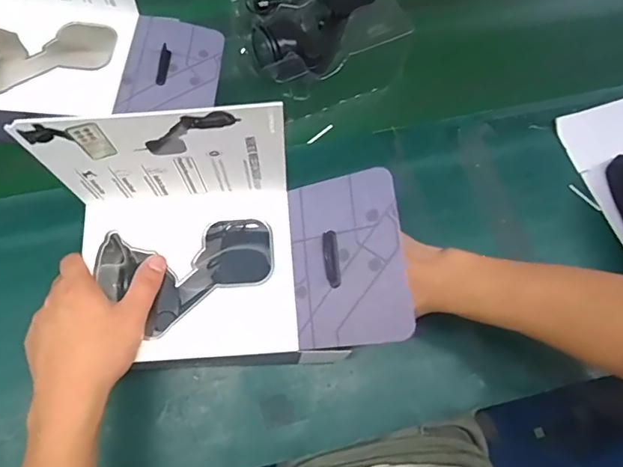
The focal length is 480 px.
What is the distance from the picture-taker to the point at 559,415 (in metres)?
1.24

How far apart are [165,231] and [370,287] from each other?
198 millimetres

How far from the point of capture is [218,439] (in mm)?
480

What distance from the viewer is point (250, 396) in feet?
1.62

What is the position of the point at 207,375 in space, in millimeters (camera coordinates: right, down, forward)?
(-109, 147, 496)

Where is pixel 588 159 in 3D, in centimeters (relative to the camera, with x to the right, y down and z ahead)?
(47.9, -12.9, 86.0)

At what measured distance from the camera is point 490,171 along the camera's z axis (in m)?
0.61

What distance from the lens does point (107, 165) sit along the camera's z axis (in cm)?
38.3

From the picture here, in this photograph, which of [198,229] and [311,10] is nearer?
[198,229]

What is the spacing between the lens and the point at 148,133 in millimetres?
340

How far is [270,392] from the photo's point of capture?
1.635 feet

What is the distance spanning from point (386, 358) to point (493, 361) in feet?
0.41

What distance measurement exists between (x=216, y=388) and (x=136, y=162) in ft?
0.82

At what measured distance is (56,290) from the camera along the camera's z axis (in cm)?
39.8

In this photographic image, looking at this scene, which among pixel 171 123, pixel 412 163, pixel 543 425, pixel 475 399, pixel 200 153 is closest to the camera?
pixel 171 123

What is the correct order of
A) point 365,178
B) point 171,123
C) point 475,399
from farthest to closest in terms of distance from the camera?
point 475,399, point 365,178, point 171,123

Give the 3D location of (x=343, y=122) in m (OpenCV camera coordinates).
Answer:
(0.041, -0.146, 0.626)

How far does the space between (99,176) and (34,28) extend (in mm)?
253

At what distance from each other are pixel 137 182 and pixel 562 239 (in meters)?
0.49

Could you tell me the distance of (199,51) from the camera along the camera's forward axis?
0.54 meters

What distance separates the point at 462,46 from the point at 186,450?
0.72 metres

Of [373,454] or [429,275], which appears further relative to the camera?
[373,454]
